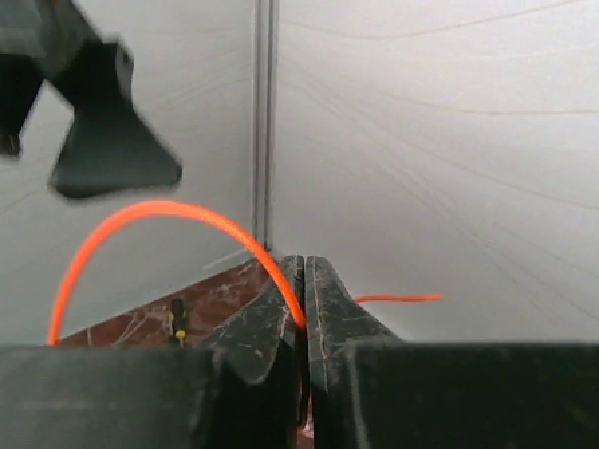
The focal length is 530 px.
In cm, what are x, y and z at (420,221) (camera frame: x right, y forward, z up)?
(17.8, 77.6, 0.4)

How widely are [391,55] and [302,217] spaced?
0.379 metres

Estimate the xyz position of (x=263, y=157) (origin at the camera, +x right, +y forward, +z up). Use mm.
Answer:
(-70, 1013, 130)

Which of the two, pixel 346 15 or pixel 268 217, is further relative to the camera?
pixel 268 217

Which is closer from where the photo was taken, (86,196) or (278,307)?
(278,307)

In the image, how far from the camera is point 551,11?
0.546 meters

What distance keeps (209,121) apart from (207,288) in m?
0.301

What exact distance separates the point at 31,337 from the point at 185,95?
0.465 metres

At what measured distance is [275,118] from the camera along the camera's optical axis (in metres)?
0.976

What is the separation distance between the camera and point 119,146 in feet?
0.884

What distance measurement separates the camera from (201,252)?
1.028 meters

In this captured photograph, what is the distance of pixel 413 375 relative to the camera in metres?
0.033

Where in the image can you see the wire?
(146, 211)

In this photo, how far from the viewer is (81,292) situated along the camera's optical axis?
0.889 meters

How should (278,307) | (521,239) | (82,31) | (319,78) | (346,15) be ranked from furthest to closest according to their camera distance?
(319,78) → (346,15) → (521,239) → (82,31) → (278,307)

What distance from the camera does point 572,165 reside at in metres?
0.575

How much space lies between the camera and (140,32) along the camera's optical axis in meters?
0.774
